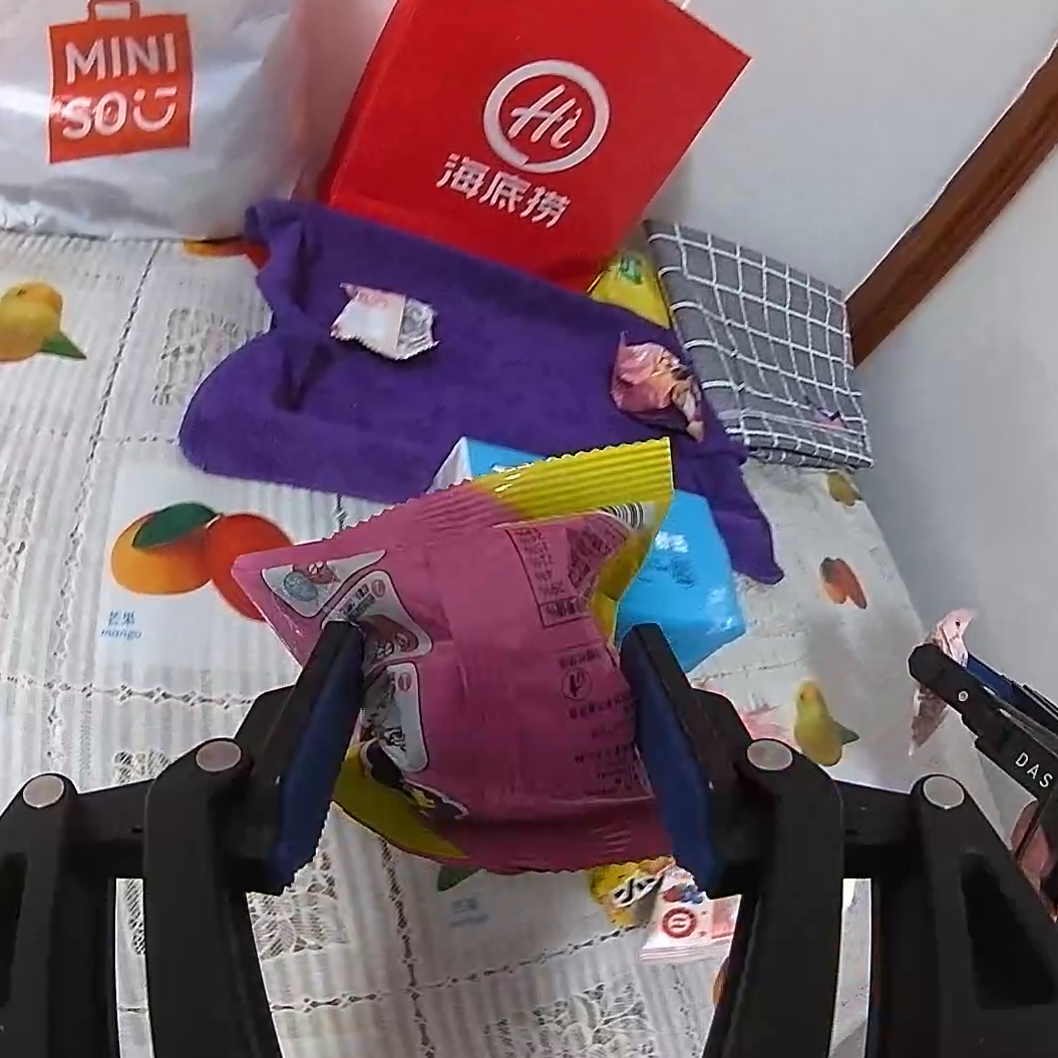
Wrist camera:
How far does the camera sit from the blue tissue pack at pixel (683, 587) (cm)? Answer in JSON. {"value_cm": 27.8}
Teleop here, how wide is the small white packet at pixel (393, 324) so I can set the jaws (cm)? Answer in JSON. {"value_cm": 5.9}
